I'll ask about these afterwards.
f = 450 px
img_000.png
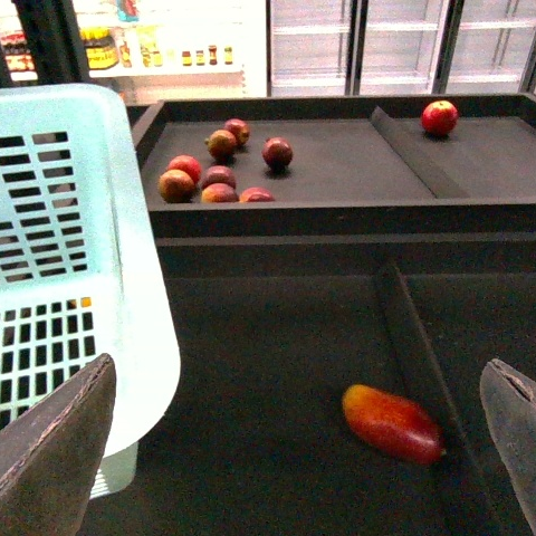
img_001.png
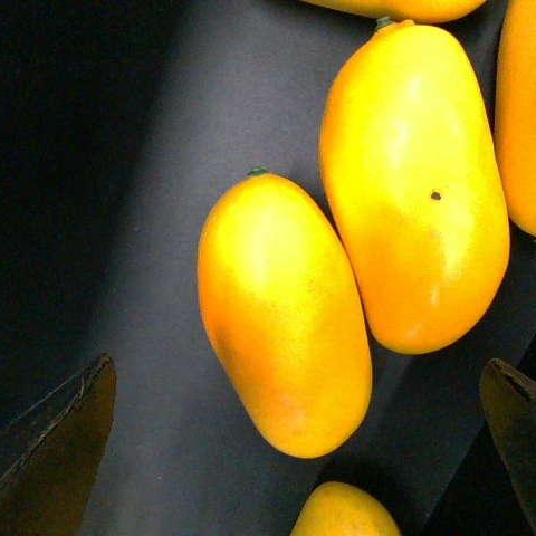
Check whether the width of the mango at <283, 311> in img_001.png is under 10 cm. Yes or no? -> yes
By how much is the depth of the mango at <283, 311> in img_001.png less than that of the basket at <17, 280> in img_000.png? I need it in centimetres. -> 28
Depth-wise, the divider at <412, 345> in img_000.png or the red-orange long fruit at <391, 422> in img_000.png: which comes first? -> red-orange long fruit
